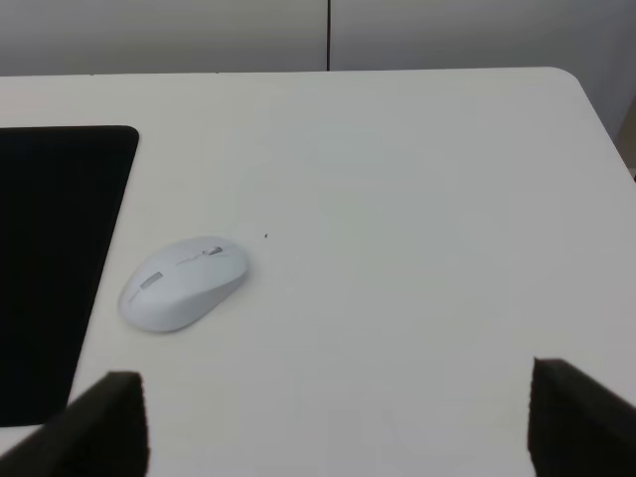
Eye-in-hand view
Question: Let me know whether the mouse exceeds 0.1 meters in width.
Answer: no

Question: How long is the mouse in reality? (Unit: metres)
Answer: 0.098

